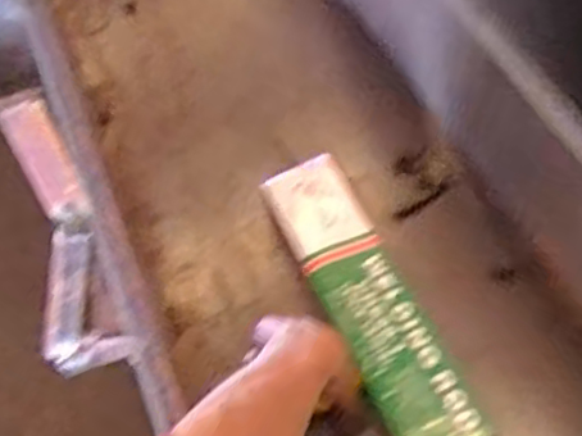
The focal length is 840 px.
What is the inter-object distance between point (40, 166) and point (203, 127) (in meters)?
0.26

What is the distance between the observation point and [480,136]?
0.87 meters

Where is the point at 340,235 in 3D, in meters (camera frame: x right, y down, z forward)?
(0.050, 0.017, 0.845)

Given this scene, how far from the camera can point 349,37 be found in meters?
1.15

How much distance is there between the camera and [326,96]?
1.10 m

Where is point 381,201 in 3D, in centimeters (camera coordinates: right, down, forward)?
(10.5, -1.9, 97.3)

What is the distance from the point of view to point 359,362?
76.2cm

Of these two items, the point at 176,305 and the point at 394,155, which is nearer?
the point at 176,305

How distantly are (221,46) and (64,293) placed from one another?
40.5 cm

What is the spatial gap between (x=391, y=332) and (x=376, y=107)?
396 mm

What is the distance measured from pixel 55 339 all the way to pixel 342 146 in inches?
17.26

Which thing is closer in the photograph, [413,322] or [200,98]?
[413,322]

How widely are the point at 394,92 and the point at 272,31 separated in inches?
8.54

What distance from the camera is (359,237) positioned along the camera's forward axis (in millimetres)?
821

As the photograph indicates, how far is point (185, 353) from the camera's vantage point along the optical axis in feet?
2.80

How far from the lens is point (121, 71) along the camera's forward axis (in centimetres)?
112.9

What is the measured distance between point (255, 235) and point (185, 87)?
28.8cm

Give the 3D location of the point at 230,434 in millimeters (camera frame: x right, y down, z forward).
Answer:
(-33, 116, 448)

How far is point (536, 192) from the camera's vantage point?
0.80 meters

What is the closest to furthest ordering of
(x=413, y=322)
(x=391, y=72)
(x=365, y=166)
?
(x=413, y=322), (x=365, y=166), (x=391, y=72)

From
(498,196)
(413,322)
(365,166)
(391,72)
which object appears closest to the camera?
(413,322)

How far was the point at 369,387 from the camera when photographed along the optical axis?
75.4 cm
